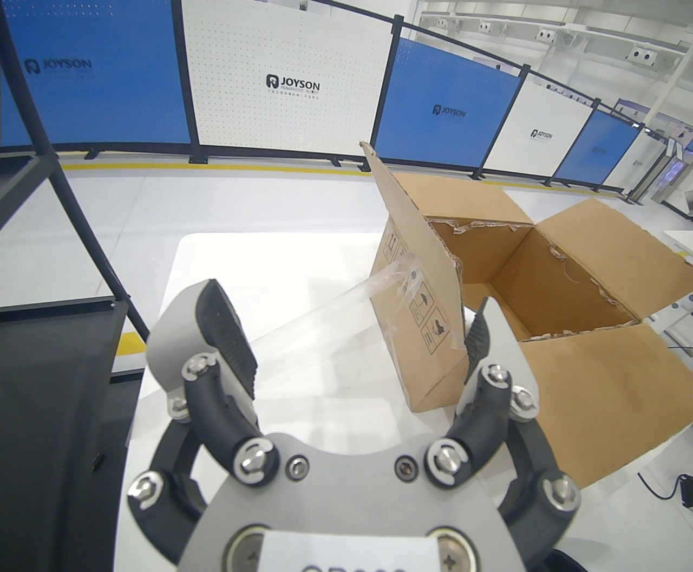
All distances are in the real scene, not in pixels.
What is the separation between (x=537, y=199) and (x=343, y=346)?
347.1 cm

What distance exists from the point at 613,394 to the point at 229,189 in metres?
2.137

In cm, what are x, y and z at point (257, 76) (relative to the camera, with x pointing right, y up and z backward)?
(-66.9, 150.7, -177.0)

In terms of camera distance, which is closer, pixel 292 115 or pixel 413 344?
pixel 413 344

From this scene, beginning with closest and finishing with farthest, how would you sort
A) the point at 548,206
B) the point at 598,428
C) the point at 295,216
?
the point at 598,428 → the point at 295,216 → the point at 548,206

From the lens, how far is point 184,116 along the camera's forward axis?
1822 millimetres

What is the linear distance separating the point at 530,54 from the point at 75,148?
525.7 centimetres

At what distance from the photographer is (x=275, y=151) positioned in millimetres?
2194

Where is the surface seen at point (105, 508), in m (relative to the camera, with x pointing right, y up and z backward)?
(-0.637, -0.573, -0.596)

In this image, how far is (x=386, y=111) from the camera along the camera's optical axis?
218.5 centimetres

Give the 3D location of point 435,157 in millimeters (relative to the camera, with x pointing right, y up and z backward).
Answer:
(864, 1336, -2628)

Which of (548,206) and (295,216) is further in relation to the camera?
(548,206)

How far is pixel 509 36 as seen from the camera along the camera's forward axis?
313.0 centimetres

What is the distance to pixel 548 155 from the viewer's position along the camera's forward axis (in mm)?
2968

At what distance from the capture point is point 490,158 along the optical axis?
2811 mm

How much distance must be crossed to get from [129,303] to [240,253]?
1.211ft

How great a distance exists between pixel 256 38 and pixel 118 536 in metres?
2.376

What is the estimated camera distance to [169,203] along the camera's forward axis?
1.616 meters

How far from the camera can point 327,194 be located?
6.674 ft

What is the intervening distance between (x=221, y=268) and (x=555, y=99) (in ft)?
11.741

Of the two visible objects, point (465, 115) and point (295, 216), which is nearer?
point (295, 216)

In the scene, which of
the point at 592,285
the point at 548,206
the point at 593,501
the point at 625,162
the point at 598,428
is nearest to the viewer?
the point at 598,428

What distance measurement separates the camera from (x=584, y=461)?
190 millimetres
